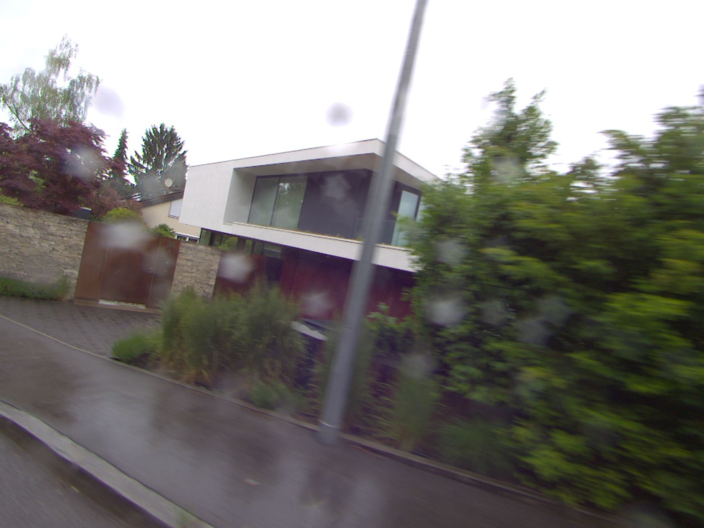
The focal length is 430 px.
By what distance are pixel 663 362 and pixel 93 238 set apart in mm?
12186

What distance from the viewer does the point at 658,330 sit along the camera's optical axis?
2571 millimetres

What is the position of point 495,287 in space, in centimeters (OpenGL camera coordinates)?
(121, -19, -371)

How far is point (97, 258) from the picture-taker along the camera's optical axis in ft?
37.0

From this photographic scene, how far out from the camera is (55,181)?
11.2 metres

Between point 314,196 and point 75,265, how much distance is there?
8995mm

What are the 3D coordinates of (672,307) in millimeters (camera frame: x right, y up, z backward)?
(1656, -218, -2312)

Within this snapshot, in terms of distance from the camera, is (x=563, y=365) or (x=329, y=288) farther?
(x=329, y=288)

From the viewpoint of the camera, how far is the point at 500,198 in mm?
3831

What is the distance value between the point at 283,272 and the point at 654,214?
41.1 feet

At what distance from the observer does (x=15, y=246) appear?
10.2 m

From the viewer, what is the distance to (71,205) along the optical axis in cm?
1105

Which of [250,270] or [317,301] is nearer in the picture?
[317,301]

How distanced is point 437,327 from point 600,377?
2213 mm

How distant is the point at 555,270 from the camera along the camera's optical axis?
3.41 metres

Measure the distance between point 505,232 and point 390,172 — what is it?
3.89ft

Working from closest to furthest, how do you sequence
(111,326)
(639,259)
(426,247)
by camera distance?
1. (639,259)
2. (426,247)
3. (111,326)

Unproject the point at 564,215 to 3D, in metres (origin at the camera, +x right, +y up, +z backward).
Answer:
(1.58, 0.34, -3.30)

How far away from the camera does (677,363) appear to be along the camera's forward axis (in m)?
2.77

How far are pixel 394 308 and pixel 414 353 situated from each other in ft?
16.1

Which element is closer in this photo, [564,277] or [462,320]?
[564,277]

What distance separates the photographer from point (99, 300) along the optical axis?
11.4 m

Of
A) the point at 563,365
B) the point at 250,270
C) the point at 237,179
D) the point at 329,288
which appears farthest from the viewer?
the point at 237,179
